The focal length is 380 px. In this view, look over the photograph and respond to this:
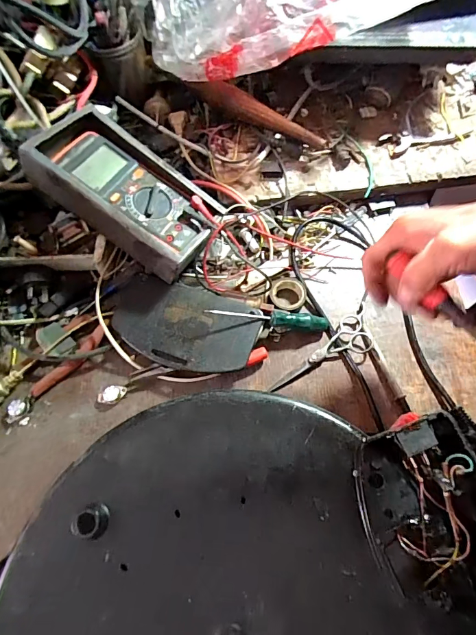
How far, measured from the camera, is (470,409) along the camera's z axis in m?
0.43

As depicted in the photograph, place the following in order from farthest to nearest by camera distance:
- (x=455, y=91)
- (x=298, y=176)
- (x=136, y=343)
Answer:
(x=455, y=91), (x=298, y=176), (x=136, y=343)

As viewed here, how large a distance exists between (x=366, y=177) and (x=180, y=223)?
0.26 meters

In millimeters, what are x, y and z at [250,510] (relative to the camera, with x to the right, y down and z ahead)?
(9, 147, 293)

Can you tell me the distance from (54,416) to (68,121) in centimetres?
33.3

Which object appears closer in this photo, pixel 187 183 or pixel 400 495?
pixel 400 495

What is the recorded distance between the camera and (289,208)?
0.52 m

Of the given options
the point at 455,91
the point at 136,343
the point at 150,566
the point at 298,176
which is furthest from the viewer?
the point at 455,91

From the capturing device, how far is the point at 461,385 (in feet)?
1.43

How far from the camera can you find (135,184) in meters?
0.45

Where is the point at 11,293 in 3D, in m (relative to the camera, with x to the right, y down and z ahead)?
(-0.276, -0.030, 0.468)

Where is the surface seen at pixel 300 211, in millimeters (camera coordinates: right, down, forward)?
(84, -141, 513)

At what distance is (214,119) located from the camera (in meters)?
0.59

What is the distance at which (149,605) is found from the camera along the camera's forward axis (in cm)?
26.9

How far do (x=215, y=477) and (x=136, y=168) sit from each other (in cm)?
35.3

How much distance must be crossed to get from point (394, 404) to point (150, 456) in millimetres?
268

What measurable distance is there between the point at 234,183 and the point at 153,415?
0.33 meters

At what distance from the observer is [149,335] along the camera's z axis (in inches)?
16.90

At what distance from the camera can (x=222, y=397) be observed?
32.3cm

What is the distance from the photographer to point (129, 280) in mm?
462

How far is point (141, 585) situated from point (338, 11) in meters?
0.55

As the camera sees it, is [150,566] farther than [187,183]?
No

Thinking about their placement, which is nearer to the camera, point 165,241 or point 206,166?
point 165,241
